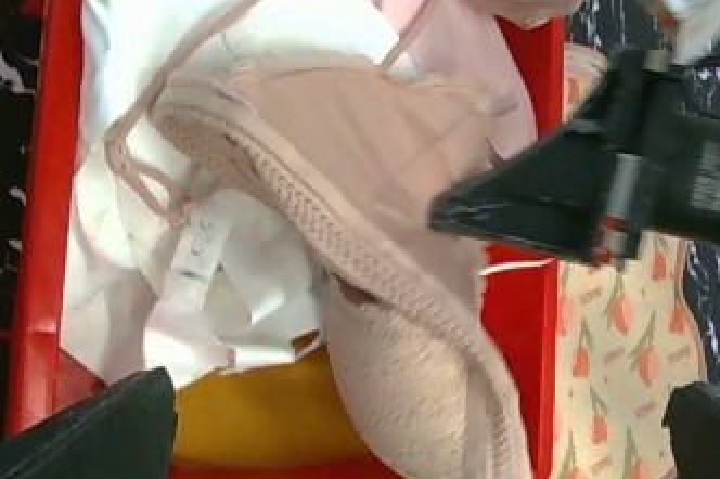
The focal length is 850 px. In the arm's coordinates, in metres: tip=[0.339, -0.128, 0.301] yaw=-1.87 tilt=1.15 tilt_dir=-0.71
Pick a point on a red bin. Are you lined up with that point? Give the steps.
Red bin: pixel (50, 189)
Where the gripper would land if lowered straight down: (40, 386)
Offset right in the picture ≈ -0.002 m
Offset up in the picture ≈ 0.073 m
Picture right, in the arm's axes = (cos(yaw), sin(yaw)) = (cos(-1.87), sin(-1.87)) = (-0.295, -0.956)
Picture up, in the arm's axes = (-sin(yaw), cos(yaw)) = (0.956, -0.295)
Move = offset right × picture right + offset up × picture up = -0.002 × (-0.295, -0.956) + 0.073 × (0.956, -0.295) = (0.070, -0.020) m
Goal = tip + move = (0.339, -0.128) + (0.070, -0.020) = (0.409, -0.148) m
Length of the move = √(0.070² + (-0.020)²) = 0.073 m
Lined up (within 0.02 m)? 0.073 ≥ 0.02, so no
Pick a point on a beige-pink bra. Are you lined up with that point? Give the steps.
Beige-pink bra: pixel (393, 254)
Where the gripper would land if lowered straight down: (40, 386)
Offset right in the picture ≈ 0.113 m
Offset up in the picture ≈ 0.055 m
Picture right, in the arm's axes = (cos(yaw), sin(yaw)) = (cos(-1.87), sin(-1.87)) = (-0.295, -0.956)
Picture up, in the arm's axes = (-sin(yaw), cos(yaw)) = (0.956, -0.295)
Move = offset right × picture right + offset up × picture up = 0.113 × (-0.295, -0.956) + 0.055 × (0.956, -0.295) = (0.019, -0.124) m
Goal = tip + move = (0.339, -0.128) + (0.019, -0.124) = (0.358, -0.252) m
Length of the move = √(0.019² + (-0.124)²) = 0.125 m
Lined up (within 0.02 m)? 0.125 ≥ 0.02, so no
